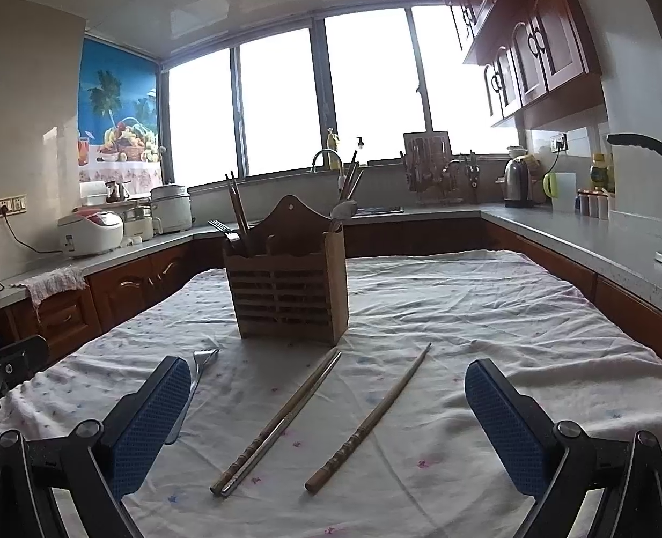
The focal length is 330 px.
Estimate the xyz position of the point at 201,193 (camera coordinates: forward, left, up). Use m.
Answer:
(2.106, 0.890, 0.518)

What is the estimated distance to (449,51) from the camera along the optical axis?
5.768ft

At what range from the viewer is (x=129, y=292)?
120.8 cm

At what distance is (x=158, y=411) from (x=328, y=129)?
204.1 centimetres

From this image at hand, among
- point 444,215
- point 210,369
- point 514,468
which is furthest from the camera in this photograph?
point 444,215

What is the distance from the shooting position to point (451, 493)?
0.515 ft

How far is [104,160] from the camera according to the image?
5.189ft

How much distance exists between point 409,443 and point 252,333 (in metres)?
0.267

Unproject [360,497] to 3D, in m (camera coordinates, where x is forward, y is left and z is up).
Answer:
(0.168, -0.019, -0.141)

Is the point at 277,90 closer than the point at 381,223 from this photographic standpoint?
No

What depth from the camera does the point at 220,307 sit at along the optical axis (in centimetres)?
54.1

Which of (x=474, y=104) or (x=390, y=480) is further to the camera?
(x=474, y=104)

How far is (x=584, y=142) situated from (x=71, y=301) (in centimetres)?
223.2

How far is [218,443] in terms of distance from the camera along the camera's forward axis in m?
0.223

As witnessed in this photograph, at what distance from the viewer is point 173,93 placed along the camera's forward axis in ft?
6.620

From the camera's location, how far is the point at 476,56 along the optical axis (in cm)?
145.0

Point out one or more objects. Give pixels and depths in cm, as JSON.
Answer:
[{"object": "slatted wooden utensil box", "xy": [289, 284], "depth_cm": 38.2}, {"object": "brown wooden chopsticks", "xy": [367, 424], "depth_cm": 23.2}]

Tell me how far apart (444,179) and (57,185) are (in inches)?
81.68
